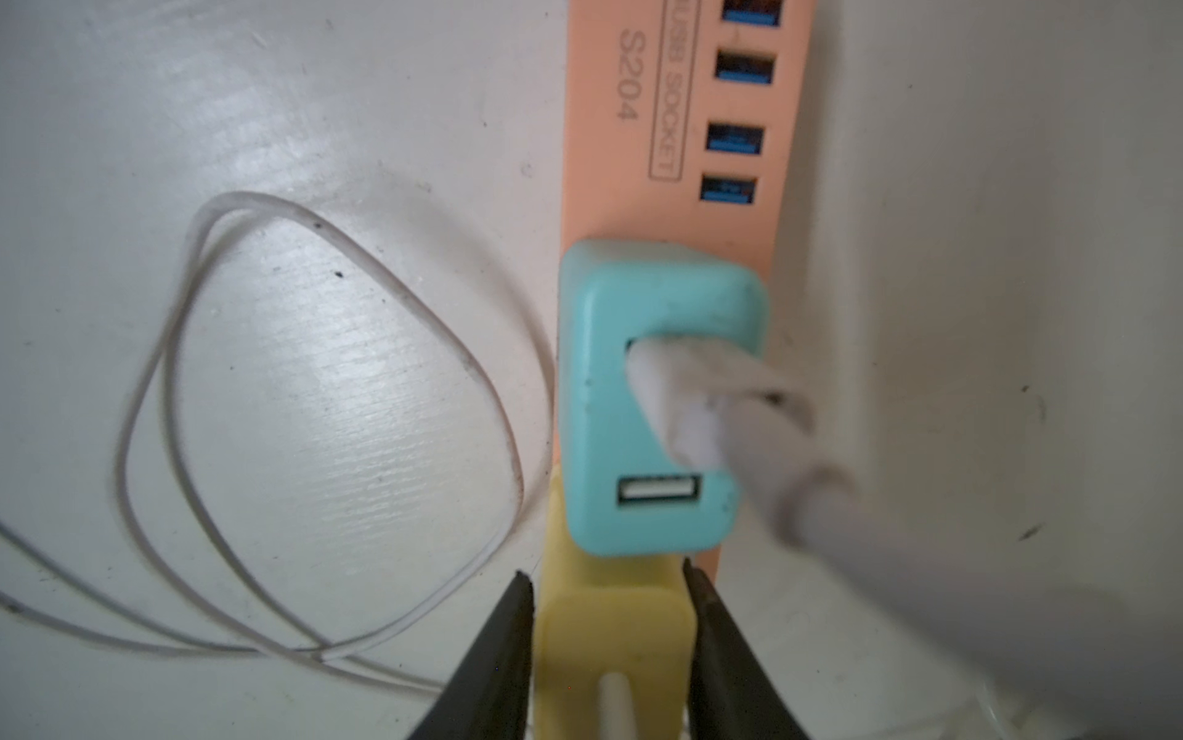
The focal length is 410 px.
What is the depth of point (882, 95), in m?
0.115
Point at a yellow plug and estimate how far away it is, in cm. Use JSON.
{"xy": [615, 634], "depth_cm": 7.1}
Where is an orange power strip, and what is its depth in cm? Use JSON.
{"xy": [604, 192], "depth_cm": 9.0}
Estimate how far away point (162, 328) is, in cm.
11.7
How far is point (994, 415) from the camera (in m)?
0.150
